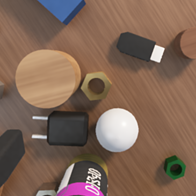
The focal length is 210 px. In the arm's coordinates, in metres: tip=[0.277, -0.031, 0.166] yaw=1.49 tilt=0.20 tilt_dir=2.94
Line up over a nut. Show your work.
Nut: at (93, 94)
Where the gripper would land: (116, 100)
Offset right in the picture ~ -0.022 m
Offset up in the picture ~ 0.009 m
Picture right, in the arm's axes = (cos(yaw), sin(yaw)) = (cos(1.49), sin(1.49)) = (0.081, 0.997)
Picture up, in the arm's axes = (-sin(yaw), cos(yaw)) = (-0.997, 0.081)
Move = offset right * picture right + offset up * picture up = -0.022 * (0.081, 0.997) + 0.009 * (-0.997, 0.081) = (-0.011, -0.021) m
New position = tip + move = (0.277, -0.031) + (-0.011, -0.021) = (0.266, -0.052) m
Length of the move = sqrt((-0.011)**2 + (-0.021)**2) = 0.024 m
Lined up before the move (within 0.02 m)? 0.024 >= 0.02, so no
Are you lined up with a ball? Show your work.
Ball: at (116, 130)
Where the gripper would land: (116, 100)
Offset right in the picture ~ -0.002 m
Offset up in the picture ~ -0.018 m
Picture right, in the arm's axes = (cos(yaw), sin(yaw)) = (cos(1.49), sin(1.49)) = (0.081, 0.997)
Picture up, in the arm's axes = (-sin(yaw), cos(yaw)) = (-0.997, 0.081)
Move = offset right * picture right + offset up * picture up = -0.002 * (0.081, 0.997) + (-0.018) * (-0.997, 0.081) = (0.018, -0.003) m
New position = tip + move = (0.277, -0.031) + (0.018, -0.003) = (0.295, -0.034) m
Length of the move = sqrt(0.018**2 + (-0.003)**2) = 0.018 m
Lined up (within 0.02 m)? 0.018 < 0.02, so yes
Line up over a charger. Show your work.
Charger: at (65, 128)
Where the gripper would land: (116, 100)
Offset right in the picture ~ -0.049 m
Offset up in the picture ~ -0.021 m
Picture right, in the arm's axes = (cos(yaw), sin(yaw)) = (cos(1.49), sin(1.49)) = (0.081, 0.997)
Picture up, in the arm's axes = (-sin(yaw), cos(yaw)) = (-0.997, 0.081)
Move = offset right * picture right + offset up * picture up = -0.049 * (0.081, 0.997) + (-0.021) * (-0.997, 0.081) = (0.017, -0.051) m
New position = tip + move = (0.277, -0.031) + (0.017, -0.051) = (0.294, -0.082) m
Length of the move = sqrt(0.017**2 + (-0.051)**2) = 0.054 m
Lined up before the move (within 0.02 m)? 0.054 >= 0.02, so no
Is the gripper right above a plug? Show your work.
Plug: at (139, 47)
Where the gripper would land: (116, 100)
Offset right in the picture ~ 0.023 m
Offset up in the picture ~ 0.053 m
Picture right, in the arm's axes = (cos(yaw), sin(yaw)) = (cos(1.49), sin(1.49)) = (0.081, 0.997)
Picture up, in the arm's axes = (-sin(yaw), cos(yaw)) = (-0.997, 0.081)
Move = offset right * picture right + offset up * picture up = 0.023 * (0.081, 0.997) + 0.053 * (-0.997, 0.081) = (-0.051, 0.027) m
New position = tip + move = (0.277, -0.031) + (-0.051, 0.027) = (0.226, -0.004) m
Length of the move = sqrt((-0.051)**2 + 0.027**2) = 0.058 m
Lined up (within 0.02 m)? 0.058 >= 0.02, so no
